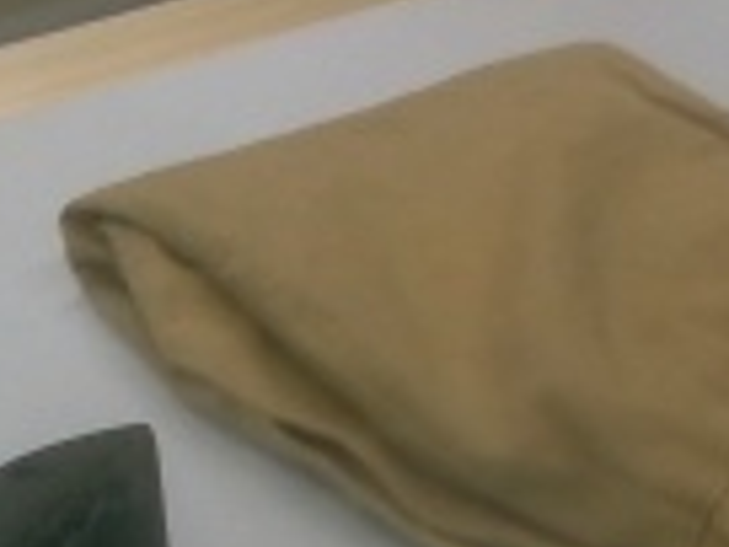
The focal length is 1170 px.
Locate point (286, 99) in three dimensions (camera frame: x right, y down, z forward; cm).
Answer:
(-2.4, -5.7, 40.5)

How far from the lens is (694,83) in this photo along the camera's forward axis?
40.2cm

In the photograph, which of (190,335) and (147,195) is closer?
(190,335)

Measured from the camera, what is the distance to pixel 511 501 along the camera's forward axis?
0.744 feet

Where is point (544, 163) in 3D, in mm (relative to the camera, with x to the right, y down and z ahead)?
(48, -29, 312)

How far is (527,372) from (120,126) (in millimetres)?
205

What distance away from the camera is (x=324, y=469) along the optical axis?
0.250 meters

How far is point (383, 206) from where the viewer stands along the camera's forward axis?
303 millimetres

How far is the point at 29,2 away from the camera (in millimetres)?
1564

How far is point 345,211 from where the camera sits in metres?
0.299

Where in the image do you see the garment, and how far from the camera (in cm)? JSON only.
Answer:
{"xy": [603, 356], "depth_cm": 23.7}

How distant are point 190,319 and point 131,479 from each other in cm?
19.3

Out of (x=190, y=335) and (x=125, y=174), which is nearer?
(x=190, y=335)

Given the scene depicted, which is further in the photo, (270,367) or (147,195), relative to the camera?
(147,195)

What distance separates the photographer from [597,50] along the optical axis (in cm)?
38.3

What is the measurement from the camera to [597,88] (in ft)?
1.167

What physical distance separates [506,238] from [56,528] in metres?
0.212

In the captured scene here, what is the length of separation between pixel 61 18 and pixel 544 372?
145.8 centimetres
